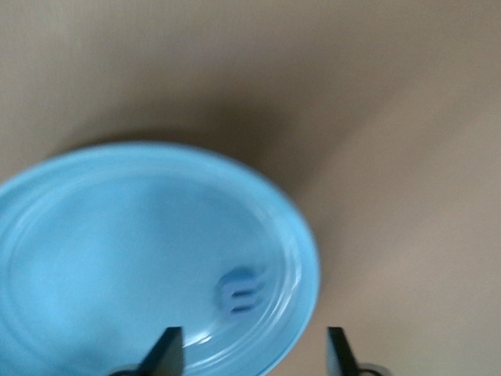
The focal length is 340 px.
Operator: Is it a move to the right to line the TCP up with the blue plate at (98, 262)?
Robot: Nope.
Operator: From the tips of the fingers, how far forward along the approach axis is the blue plate at (98, 262)?
Robot: 3.0 centimetres.
